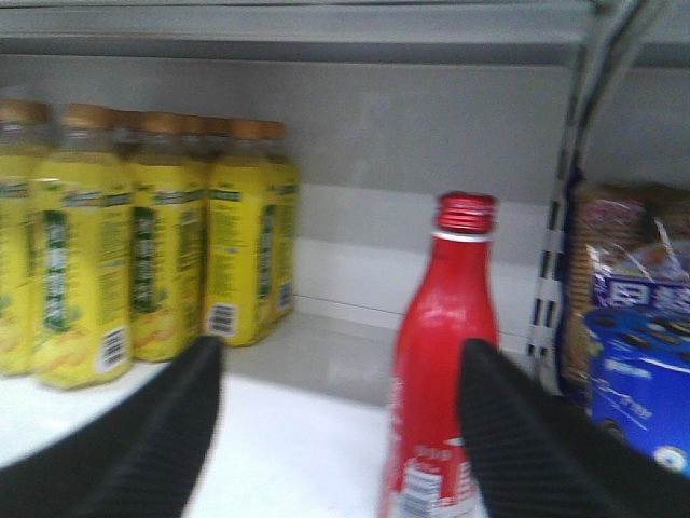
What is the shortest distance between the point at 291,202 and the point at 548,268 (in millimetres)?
274

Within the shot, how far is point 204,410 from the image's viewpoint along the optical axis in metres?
0.113

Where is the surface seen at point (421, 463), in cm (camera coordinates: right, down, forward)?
(3.7, 11.2, 26.9)

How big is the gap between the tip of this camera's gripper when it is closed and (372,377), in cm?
37.0

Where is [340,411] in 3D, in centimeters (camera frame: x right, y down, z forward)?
(-0.6, 13.3, 41.7)

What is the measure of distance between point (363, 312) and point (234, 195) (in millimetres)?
206

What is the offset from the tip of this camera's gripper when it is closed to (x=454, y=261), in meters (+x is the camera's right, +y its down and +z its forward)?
(0.050, -0.020, 0.132)

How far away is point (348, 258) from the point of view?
59.7 centimetres

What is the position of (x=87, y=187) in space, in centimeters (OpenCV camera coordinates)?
(-19.2, -4.0, 39.8)

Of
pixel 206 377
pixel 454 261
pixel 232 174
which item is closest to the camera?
pixel 206 377

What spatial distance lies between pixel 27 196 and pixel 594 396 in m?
0.419

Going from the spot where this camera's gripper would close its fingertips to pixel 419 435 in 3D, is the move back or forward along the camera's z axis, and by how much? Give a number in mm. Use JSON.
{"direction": "forward", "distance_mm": 147}

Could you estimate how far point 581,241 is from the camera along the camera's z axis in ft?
1.476

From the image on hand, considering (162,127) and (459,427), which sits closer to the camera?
(459,427)

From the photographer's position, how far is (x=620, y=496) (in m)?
0.064

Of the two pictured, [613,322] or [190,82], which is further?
[190,82]

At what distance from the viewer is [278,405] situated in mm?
419

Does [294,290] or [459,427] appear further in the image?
[294,290]

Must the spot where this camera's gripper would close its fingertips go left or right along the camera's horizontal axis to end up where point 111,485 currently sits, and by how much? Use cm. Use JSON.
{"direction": "left", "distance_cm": 3.1}

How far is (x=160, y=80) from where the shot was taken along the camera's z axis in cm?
63.0

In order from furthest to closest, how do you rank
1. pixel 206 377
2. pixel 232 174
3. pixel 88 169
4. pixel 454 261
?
pixel 232 174 > pixel 88 169 > pixel 454 261 > pixel 206 377

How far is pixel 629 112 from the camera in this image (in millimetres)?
487

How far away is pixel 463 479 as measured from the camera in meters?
0.273

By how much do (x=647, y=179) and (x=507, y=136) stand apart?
0.129 metres

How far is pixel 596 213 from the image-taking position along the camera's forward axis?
0.440 meters

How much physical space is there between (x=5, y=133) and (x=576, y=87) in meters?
0.478

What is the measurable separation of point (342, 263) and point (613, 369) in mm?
340
